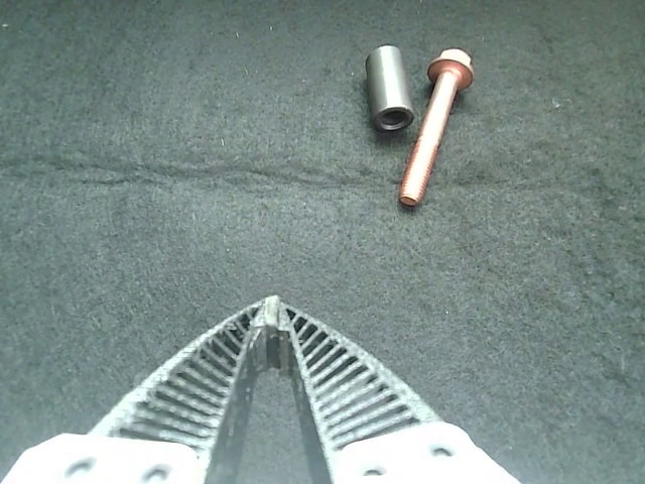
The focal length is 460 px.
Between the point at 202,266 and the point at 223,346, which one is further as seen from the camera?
the point at 202,266

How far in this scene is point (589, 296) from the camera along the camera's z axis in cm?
17.9

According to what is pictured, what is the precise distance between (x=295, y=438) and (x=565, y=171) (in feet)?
0.519

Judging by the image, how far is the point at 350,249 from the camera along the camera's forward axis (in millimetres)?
185

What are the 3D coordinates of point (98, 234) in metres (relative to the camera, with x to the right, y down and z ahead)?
(-0.087, 0.000, 0.185)

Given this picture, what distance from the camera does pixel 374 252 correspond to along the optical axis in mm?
185

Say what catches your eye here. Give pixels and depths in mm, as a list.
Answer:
- loose copper bolt (432, 125): 201 mm
- loose black sleeve (390, 90): 199 mm

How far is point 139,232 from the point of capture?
0.609 feet

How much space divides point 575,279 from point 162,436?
0.166 m

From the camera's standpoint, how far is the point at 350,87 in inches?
8.58

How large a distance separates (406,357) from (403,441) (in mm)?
95

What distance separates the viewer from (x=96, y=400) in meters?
0.160

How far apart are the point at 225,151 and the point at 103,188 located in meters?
0.053

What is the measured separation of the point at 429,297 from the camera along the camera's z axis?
17.8cm

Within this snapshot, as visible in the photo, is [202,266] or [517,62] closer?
[202,266]

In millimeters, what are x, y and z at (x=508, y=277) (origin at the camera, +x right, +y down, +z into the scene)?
(77, 17, 182)

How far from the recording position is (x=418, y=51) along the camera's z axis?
228mm

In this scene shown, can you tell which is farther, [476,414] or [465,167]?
[465,167]
